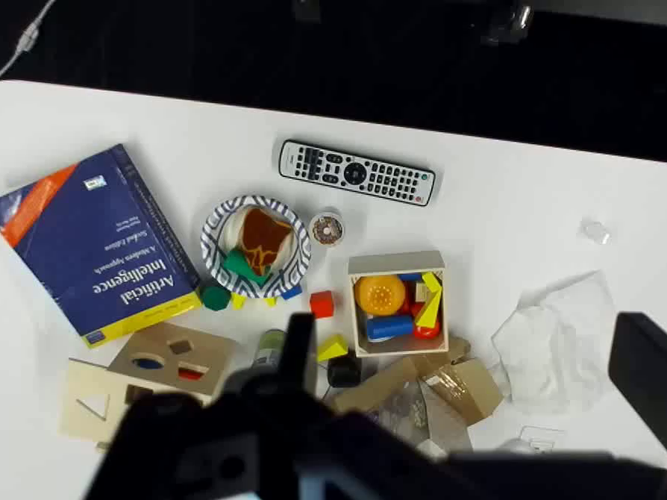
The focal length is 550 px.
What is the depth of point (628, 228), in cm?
78.2
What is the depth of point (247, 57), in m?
1.46
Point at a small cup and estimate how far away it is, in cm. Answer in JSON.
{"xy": [327, 228], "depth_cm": 74.2}
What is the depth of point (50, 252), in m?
0.74
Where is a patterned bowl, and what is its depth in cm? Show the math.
Position in the image: (215, 224)
Endpoints: (200, 241), (310, 252)
Size in pixels = √((310 − 200)² + (252 − 241)²) = 111 px
Actual size ≈ 15.3 cm
Distance = focal length × actual size ÷ size in pixels = 550 × 15.3 ÷ 111 = 75.8 cm
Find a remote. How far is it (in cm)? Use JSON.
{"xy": [355, 173], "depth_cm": 73.7}
